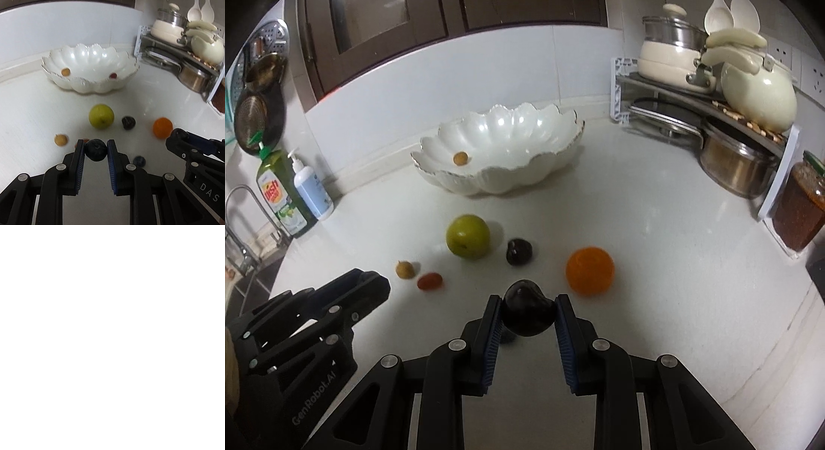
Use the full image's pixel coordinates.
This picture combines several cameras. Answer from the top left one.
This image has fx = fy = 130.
Teleop here, how wide is the blueberry near (96, 150) so I can set the jaws, in centimetres? 2.3 cm
Which is closer to where the photo was taken from, the bowl near (97, 88) or the blueberry near (96, 150)? the blueberry
